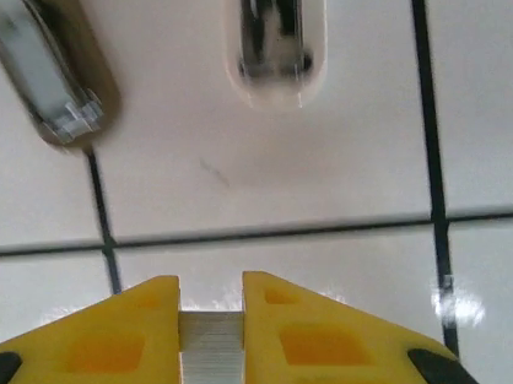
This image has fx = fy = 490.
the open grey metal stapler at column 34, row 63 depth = 13 centimeters.
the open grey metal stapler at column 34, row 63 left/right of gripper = Left.
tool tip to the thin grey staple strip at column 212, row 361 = 1 centimeter.
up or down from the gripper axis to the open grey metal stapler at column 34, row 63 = You'd move up.
